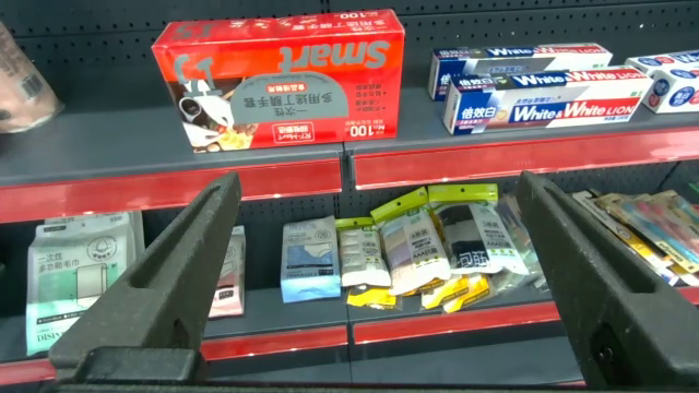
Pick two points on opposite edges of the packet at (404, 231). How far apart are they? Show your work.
Actual size ≈ 20.8 cm
Edge pixels: (395, 200), (421, 285)
Size in the image = √((421 - 395)² + (285 - 200)²) = 89 px
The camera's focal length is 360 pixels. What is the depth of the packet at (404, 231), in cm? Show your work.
Depth = focal length × actual size / size in the image = 360 × 20.8 / 89 = 84.1 cm
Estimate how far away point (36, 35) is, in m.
0.551
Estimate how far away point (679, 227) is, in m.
0.843
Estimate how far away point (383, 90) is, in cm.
38.9
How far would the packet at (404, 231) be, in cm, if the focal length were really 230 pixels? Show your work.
Depth = focal length × actual size / size in the image = 230 × 20.8 / 89 = 53.8 cm
